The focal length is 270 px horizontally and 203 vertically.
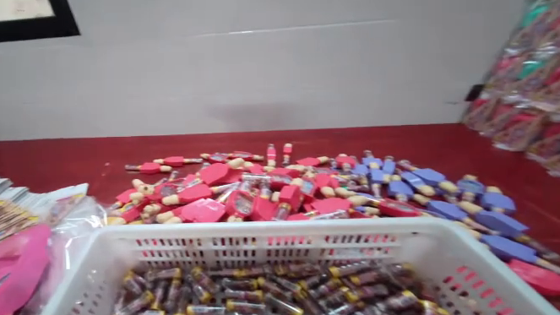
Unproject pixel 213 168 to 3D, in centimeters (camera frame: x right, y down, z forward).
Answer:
(-15.9, 3.6, 62.4)

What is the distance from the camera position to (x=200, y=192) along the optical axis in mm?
580

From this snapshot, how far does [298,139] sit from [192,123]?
0.912 m

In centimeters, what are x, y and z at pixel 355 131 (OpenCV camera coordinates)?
(28.4, -13.8, 120.2)

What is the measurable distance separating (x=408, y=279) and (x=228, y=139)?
32.71 inches

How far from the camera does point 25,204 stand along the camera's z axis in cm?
64.0

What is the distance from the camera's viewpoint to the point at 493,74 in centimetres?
119.0

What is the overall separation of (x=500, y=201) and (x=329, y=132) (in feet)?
1.810

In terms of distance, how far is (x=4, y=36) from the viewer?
0.749 m

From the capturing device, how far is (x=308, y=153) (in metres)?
1.038

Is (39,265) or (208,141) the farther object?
(208,141)

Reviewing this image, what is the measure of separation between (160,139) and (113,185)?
44.4cm

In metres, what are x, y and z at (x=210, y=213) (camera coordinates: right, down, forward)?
(-0.134, 0.143, 0.496)

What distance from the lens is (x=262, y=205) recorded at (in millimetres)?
566

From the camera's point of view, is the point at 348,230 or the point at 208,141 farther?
the point at 208,141

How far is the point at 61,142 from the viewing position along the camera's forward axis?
3.601ft

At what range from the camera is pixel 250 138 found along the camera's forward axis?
116.3 centimetres

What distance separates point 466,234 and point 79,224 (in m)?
0.738

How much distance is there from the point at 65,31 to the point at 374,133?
1.257 meters

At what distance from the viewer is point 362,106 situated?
1494mm
